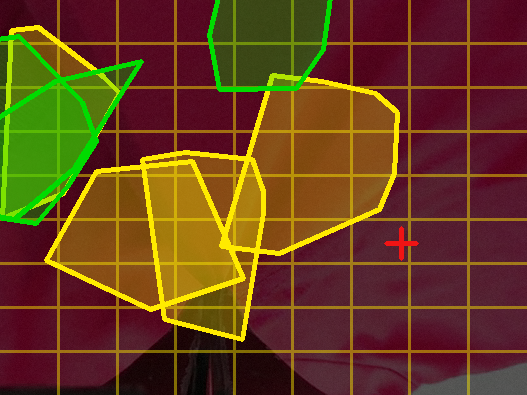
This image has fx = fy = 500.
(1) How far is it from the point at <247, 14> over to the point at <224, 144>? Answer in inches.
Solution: About 1.4 inches apart.
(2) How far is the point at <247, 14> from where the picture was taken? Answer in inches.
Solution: The point at <247, 14> sits about 5.3 inches away.
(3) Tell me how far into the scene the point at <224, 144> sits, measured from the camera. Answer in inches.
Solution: Its depth is about 5.8 inches.
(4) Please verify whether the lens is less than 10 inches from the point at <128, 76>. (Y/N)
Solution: Y
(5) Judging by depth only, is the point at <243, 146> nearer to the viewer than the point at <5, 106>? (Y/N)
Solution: N
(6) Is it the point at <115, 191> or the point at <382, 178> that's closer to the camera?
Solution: Closer: the point at <115, 191>
